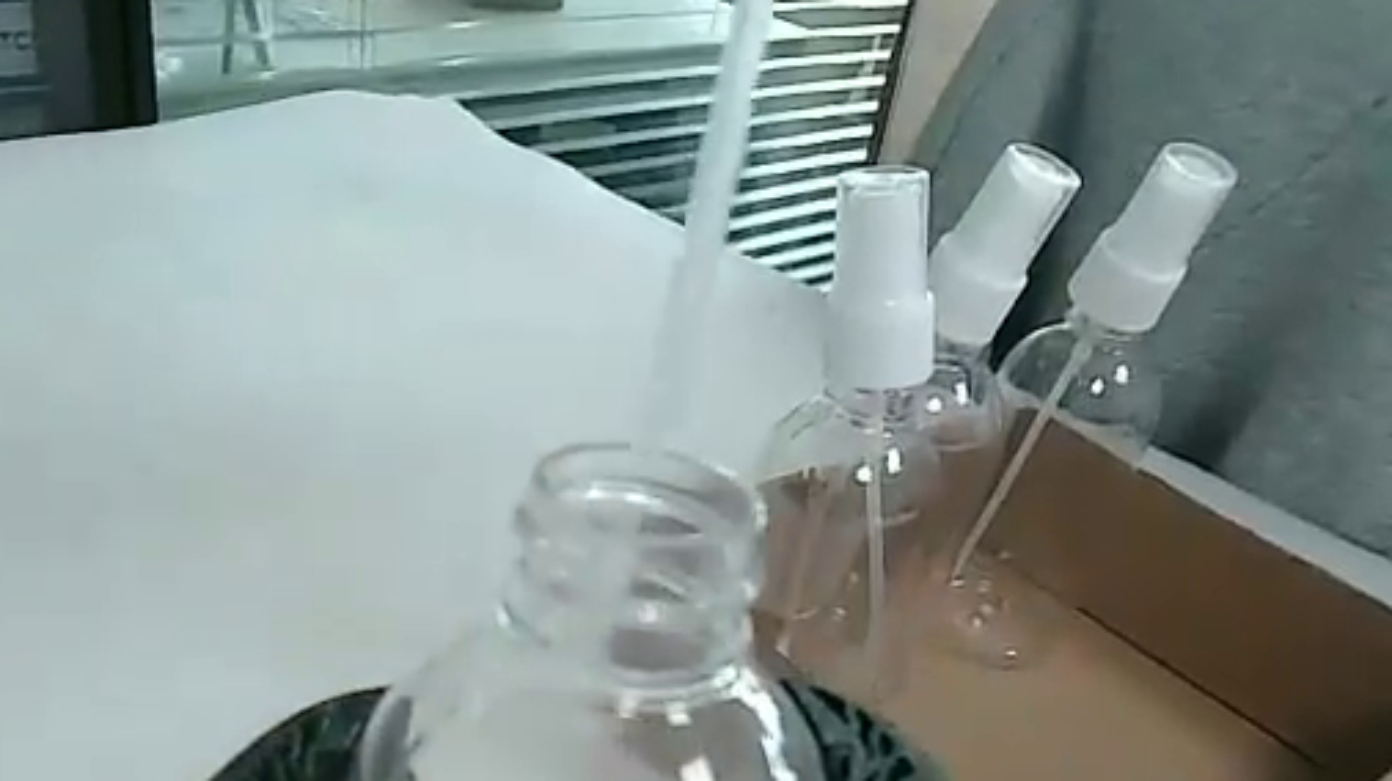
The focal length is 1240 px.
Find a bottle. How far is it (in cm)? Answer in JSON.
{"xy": [854, 466], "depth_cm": 26.7}
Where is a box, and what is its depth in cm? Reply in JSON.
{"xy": [1184, 760], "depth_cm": 34.0}
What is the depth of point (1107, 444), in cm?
33.9
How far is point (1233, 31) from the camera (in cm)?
42.5
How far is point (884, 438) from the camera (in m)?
0.266
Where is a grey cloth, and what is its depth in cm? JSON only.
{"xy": [1250, 17], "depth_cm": 41.9}
